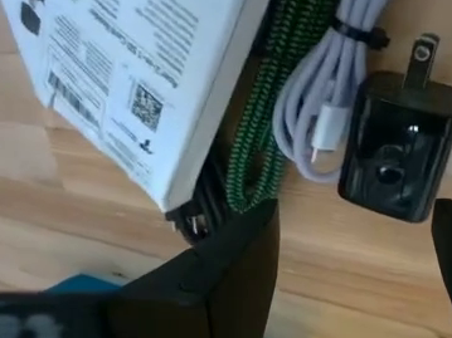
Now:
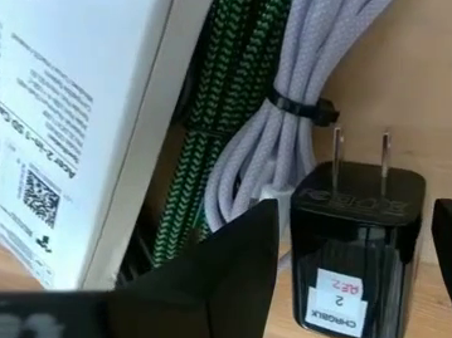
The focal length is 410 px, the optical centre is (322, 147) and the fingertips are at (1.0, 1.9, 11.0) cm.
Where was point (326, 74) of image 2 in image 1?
[381, 4]
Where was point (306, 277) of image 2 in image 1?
[356, 160]
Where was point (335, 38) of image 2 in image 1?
out of view
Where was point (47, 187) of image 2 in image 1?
[153, 98]
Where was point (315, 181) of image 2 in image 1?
[372, 84]
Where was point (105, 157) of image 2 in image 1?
[204, 70]
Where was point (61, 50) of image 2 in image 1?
out of view
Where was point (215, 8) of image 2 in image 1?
out of view
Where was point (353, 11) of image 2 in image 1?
out of view
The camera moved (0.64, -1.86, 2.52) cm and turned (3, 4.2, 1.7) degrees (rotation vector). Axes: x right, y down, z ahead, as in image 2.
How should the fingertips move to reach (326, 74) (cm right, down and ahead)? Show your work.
Match in image 1: (381, 4)
Lens distortion: small
Corrected for the turn = (381, 4) rotated by (-3, -4.2, -1.7) degrees = (346, 27)
Disparity in y = 27 - 74 = -47 px
Pixels from centre = 27 - 147 = -120 px
Depth = (focal length * move down - pixels from centre * move ahead) / disparity = (410 * (-1.86) - (-120) * 2.52) / (-47) = (-762.6 - (-302.4)) / (-47) = -460.2 / (-47) = 9.8 cm
Right of the camera = (x - centre x) * depth / focal length = (326 - 322) * 9.8 / 410 = 0.1 cm
Down from the camera = (y - centre y) * depth / focal length = (74 - 147) * 9.8 / 410 = -1.7 cm
Offset = (right, down, depth) - fingertips = (0.1, -1.7, 9.8) - (1.0, 1.9, 11.0) = (-0.9, -3.6, -1.2) cm
Is that point where the fingertips would close? no
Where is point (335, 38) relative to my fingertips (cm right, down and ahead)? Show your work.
Match in image 1: out of view, so can't triangulate
Depth: about 9.3 cm
Right of the camera = (x - centre x) * depth / focal length = (335 - 322) * 9.3 / 410 = 0.3 cm
Down from the camera = (y - centre y) * depth / focal length = (38 - 147) * 9.3 / 410 = -2.5 cm
Offset = (right, down, depth) - fingertips = (0.3, -2.5, 9.3) - (1.0, 1.9, 11.0) = (-0.7, -4.4, -1.7) cm
Is that point where the fingertips would close? no
